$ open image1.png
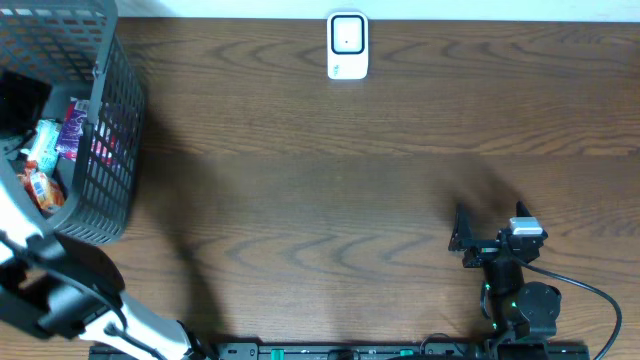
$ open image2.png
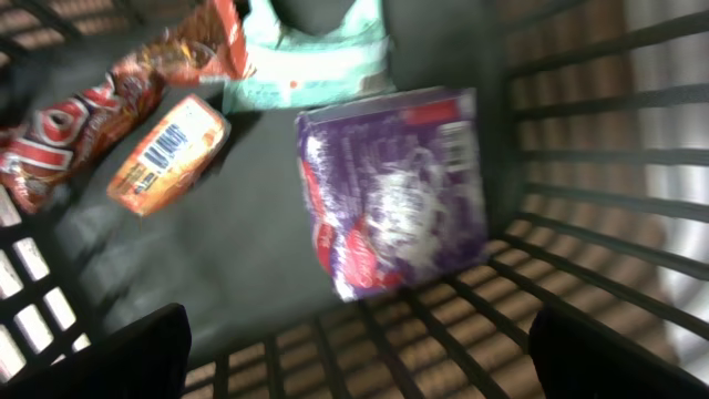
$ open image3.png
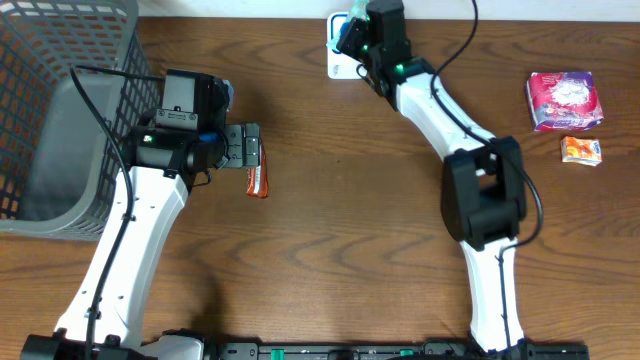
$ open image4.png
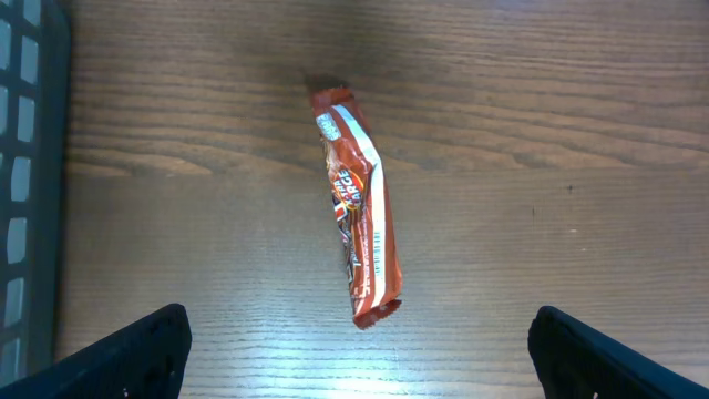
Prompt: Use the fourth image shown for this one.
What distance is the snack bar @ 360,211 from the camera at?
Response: 254 mm

